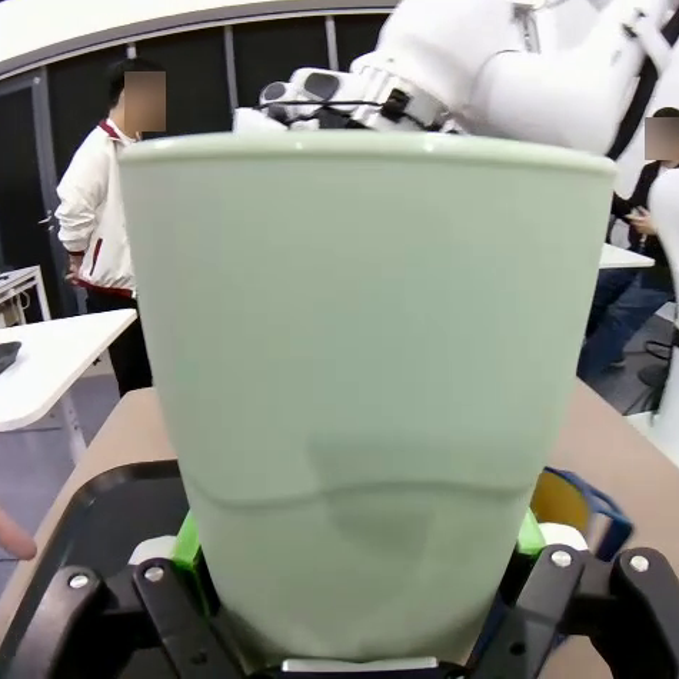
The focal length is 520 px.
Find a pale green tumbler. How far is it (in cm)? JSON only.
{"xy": [363, 299], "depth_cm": 6.4}
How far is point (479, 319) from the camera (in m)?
0.066
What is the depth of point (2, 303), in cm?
301.2
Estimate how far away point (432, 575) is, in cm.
8.9
